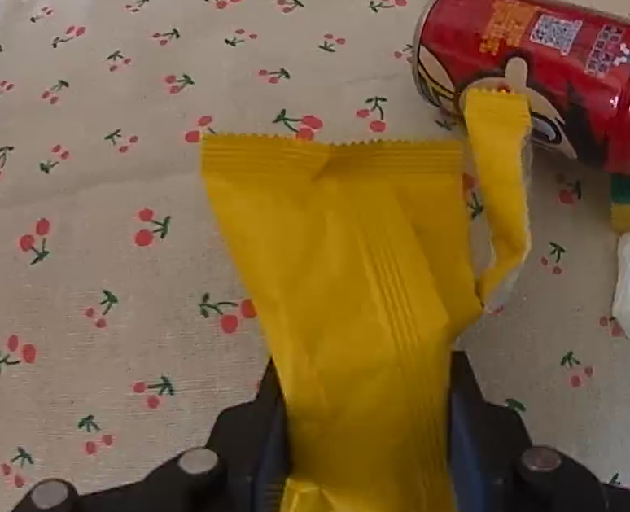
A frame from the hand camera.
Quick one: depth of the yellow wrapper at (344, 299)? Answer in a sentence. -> The range from the camera to the yellow wrapper at (344, 299) is 10.1 centimetres.
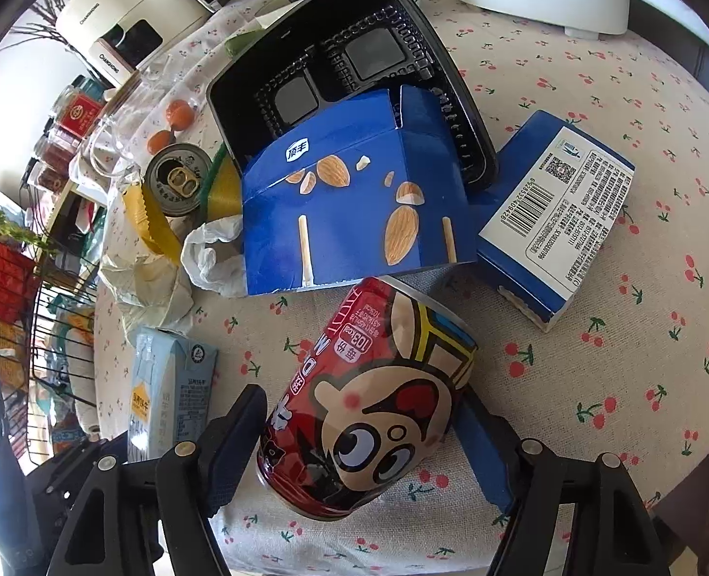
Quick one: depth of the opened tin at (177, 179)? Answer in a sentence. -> The range from the camera to the opened tin at (177, 179) is 15.7 centimetres.
